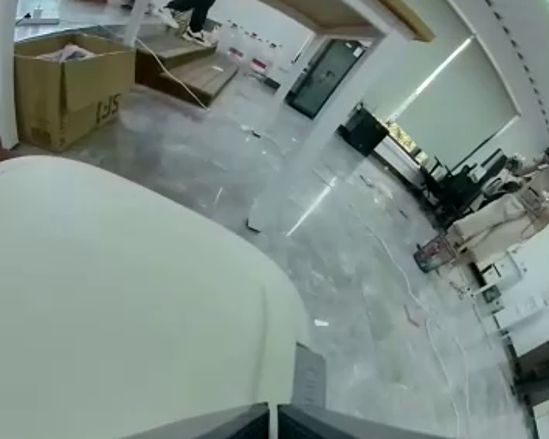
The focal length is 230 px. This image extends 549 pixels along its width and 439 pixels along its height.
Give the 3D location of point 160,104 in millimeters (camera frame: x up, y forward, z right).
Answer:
(669, 1249, -617)

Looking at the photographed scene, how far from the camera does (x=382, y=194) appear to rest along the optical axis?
2362 millimetres

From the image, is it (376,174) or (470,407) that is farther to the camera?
(376,174)

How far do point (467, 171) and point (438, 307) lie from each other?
282.5cm

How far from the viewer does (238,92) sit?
216.2cm

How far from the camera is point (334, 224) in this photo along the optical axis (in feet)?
4.141

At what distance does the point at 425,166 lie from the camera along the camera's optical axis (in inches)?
150.31

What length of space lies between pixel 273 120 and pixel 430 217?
2852 millimetres

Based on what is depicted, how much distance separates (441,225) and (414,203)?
0.635 meters

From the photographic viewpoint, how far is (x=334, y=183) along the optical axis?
1718mm

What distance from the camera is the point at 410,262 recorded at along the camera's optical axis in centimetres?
156.8

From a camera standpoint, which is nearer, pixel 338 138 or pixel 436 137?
pixel 338 138

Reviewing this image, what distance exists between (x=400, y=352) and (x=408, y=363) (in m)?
0.065

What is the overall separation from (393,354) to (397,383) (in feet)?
0.412

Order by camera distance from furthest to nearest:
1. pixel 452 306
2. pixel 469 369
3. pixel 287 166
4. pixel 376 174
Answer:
pixel 376 174 > pixel 452 306 > pixel 469 369 > pixel 287 166

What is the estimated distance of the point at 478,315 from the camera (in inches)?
78.66

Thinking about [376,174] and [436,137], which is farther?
[436,137]

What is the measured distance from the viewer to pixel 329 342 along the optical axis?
0.669 metres

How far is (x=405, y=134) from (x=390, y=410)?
4.078m

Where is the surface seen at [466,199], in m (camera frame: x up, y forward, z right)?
(0.463, 3.026, 2.808)

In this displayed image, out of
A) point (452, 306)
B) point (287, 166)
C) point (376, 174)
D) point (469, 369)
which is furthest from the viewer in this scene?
point (376, 174)

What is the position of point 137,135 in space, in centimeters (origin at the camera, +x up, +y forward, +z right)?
(38.0, 93.3, -56.6)

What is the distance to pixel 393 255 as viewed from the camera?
1463 millimetres
